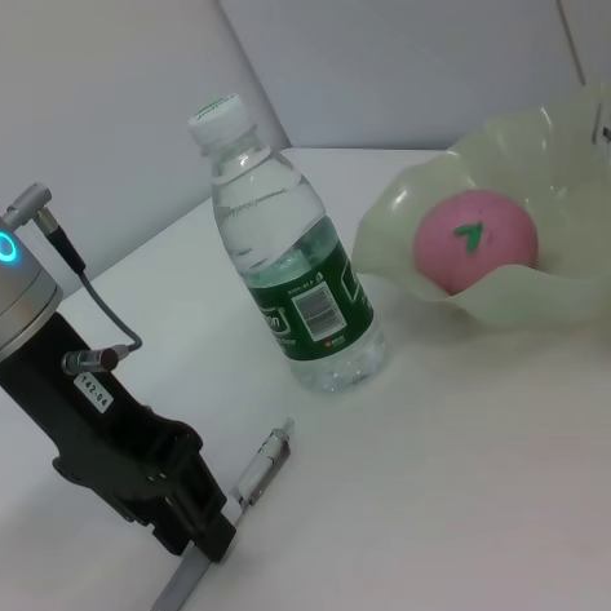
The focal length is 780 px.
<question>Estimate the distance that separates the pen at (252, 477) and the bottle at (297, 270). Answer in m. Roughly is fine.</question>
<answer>Around 0.11 metres</answer>
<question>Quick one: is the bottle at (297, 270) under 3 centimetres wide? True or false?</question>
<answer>False</answer>
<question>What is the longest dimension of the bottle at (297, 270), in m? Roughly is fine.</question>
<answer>Around 0.18 metres</answer>
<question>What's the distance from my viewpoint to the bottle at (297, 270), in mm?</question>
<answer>Around 419 millimetres</answer>
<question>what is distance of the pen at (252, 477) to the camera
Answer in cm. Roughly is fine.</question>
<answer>Around 42 centimetres</answer>
